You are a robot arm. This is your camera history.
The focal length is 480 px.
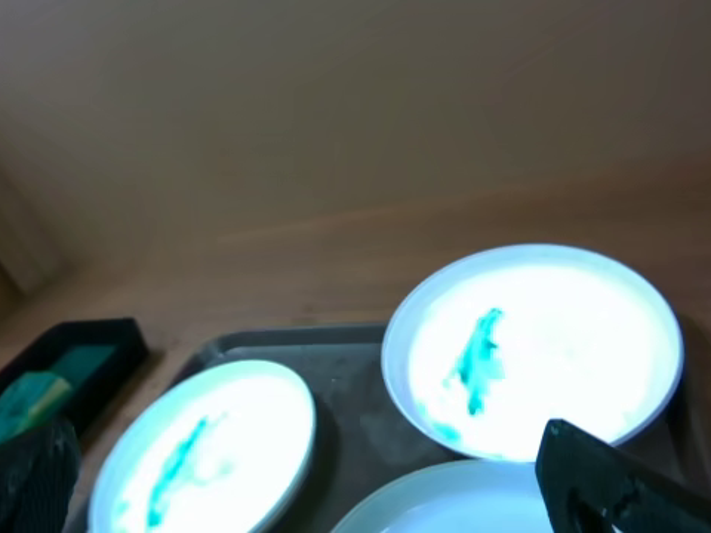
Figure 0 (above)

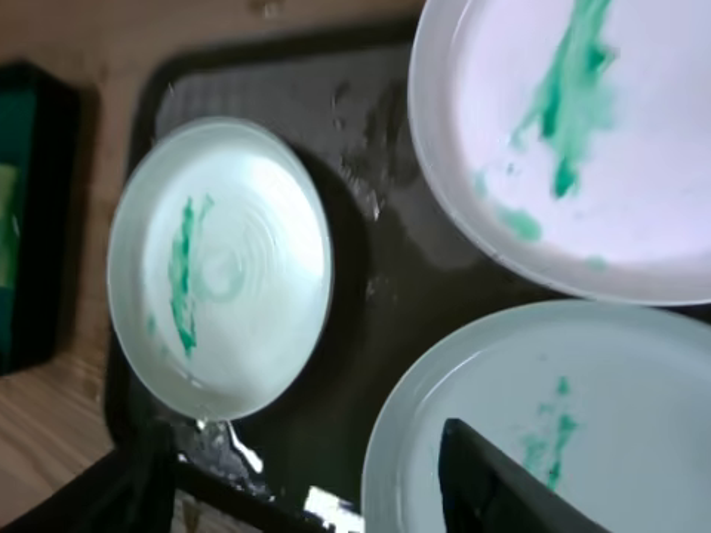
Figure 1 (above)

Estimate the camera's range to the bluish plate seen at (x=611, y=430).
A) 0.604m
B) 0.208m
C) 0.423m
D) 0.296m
B

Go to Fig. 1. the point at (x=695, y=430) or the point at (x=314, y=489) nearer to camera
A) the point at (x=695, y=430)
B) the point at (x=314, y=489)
A

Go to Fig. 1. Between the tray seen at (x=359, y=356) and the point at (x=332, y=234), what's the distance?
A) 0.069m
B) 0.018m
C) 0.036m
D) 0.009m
A

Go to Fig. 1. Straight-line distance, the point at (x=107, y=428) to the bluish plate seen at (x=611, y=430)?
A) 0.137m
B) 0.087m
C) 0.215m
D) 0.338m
D

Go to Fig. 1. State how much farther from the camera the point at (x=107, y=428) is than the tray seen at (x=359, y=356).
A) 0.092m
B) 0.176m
A

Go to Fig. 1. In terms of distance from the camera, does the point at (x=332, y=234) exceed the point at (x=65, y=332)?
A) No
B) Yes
A

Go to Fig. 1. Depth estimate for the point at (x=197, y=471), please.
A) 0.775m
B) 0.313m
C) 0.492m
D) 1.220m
B

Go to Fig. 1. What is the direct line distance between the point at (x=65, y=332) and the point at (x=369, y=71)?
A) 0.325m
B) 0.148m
A

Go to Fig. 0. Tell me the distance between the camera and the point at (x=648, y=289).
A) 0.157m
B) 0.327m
B

